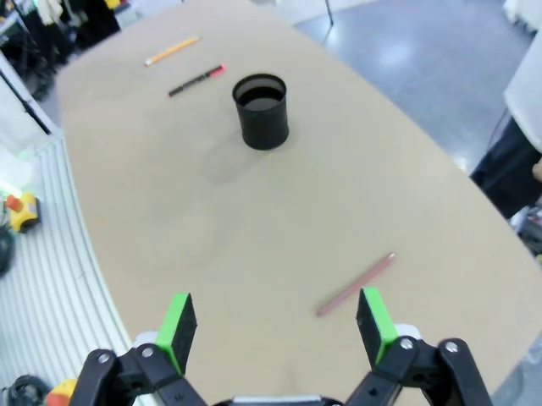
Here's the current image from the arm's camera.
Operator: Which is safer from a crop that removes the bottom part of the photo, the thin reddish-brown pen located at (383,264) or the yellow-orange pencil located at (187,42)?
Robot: The yellow-orange pencil.
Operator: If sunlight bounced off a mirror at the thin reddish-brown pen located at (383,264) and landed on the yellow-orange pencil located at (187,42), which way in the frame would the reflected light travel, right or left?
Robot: Left.
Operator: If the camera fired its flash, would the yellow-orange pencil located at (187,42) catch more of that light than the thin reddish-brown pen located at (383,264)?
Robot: No.
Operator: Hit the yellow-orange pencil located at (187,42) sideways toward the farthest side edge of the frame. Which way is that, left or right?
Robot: Right.
